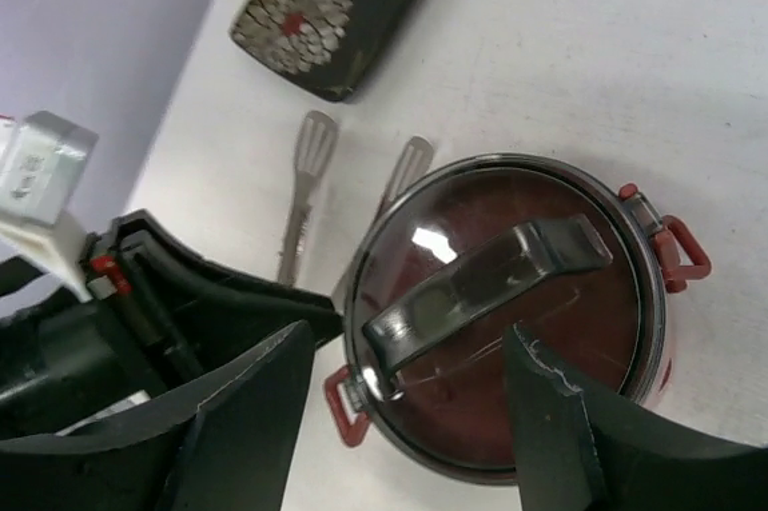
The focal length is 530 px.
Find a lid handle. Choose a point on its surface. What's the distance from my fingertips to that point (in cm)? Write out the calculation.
Where the fingertips would meet: pixel (405, 338), depth ~ 14.9 cm
Lid handle: pixel (481, 279), depth ~ 18.9 cm
Forward = object depth - fingertip depth = 18.9 - 14.9 = 4.0 cm
Right of the fingertips ~ 2.6 cm
Down from the fingertips ~ -1.7 cm
Distance = sqrt(forward**2 + right**2 + down**2) = sqrt(4.0**2 + 2.6**2 + (-1.7)**2) = 5.1 cm
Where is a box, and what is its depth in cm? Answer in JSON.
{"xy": [327, 19], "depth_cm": 49.8}
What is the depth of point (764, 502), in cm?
4.1
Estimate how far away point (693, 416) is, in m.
0.310
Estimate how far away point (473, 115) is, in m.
0.415
